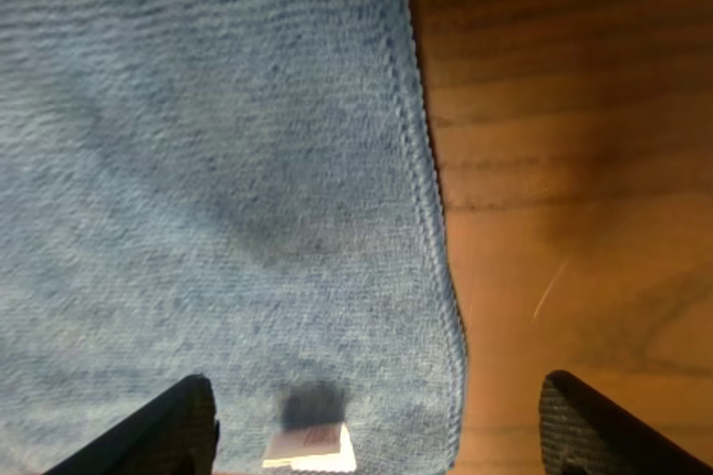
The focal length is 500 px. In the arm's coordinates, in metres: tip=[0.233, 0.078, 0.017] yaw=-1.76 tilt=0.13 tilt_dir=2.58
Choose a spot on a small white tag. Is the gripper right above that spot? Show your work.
Small white tag: pixel (315, 448)
Spot straight below the gripper: (376, 306)
Offset right in the picture ~ -0.017 m
Offset up in the picture ~ -0.052 m
Picture right, in the arm's axes = (cos(yaw), sin(yaw)) = (cos(-1.76), sin(-1.76)) = (-0.188, -0.982)
Picture up, in the arm's axes = (-sin(yaw), cos(yaw)) = (0.982, -0.188)
Move = offset right * picture right + offset up * picture up = -0.017 * (-0.188, -0.982) + (-0.052) * (0.982, -0.188) = (-0.048, 0.026) m
Target = tip + move = (0.233, 0.078) + (-0.048, 0.026) = (0.185, 0.104) m
Distance to move = sqrt((-0.048)**2 + 0.026**2) = 0.055 m
Lined up (within 0.02 m)? 0.055 >= 0.02, so no
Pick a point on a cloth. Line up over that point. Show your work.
Cloth: pixel (165, 210)
Spot straight below the gripper: (376, 306)
Offset right in the picture ~ -0.047 m
Offset up in the picture ~ 0.027 m
Picture right, in the arm's axes = (cos(yaw), sin(yaw)) = (cos(-1.76), sin(-1.76)) = (-0.188, -0.982)
Picture up, in the arm's axes = (-sin(yaw), cos(yaw)) = (0.982, -0.188)
Move = offset right * picture right + offset up * picture up = -0.047 * (-0.188, -0.982) + 0.027 * (0.982, -0.188) = (0.035, 0.041) m
Target = tip + move = (0.233, 0.078) + (0.035, 0.041) = (0.268, 0.119) m
Distance to move = sqrt(0.035**2 + 0.041**2) = 0.054 m
Already lined up (within 0.02 m)? 0.054 >= 0.02, so no
